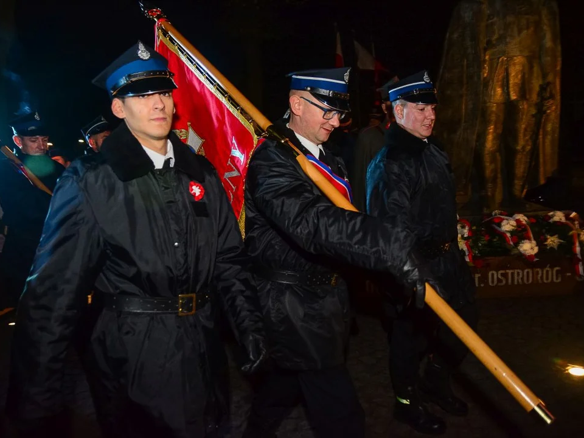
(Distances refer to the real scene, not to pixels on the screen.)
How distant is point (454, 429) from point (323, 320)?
1.57m

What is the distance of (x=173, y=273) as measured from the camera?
233 cm

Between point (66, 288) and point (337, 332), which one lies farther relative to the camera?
point (337, 332)

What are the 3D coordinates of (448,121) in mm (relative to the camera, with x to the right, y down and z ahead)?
(2098, -1313, 7614)

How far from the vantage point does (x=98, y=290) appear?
7.87 ft

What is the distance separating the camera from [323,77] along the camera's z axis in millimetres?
3016

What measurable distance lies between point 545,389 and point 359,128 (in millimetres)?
9831

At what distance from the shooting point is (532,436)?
11.9 ft

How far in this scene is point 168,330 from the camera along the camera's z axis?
2326mm

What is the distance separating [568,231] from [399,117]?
12.5ft

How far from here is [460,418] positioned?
12.9ft

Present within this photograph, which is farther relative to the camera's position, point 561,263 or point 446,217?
point 561,263

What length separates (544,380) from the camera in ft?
14.6

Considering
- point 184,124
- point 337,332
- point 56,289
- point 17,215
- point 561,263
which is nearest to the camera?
point 56,289

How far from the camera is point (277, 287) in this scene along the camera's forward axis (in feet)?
9.74

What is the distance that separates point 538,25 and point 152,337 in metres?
6.77

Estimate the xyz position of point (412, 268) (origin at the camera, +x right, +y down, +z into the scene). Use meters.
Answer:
(0.48, 0.20, 2.24)

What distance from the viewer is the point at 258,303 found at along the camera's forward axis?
2.72m

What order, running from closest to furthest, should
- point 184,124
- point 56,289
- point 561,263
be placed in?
point 56,289
point 184,124
point 561,263

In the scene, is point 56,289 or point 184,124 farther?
point 184,124

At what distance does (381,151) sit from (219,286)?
1.65 m

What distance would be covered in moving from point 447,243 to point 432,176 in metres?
0.44

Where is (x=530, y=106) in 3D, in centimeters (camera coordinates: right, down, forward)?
(308, -145, 729)
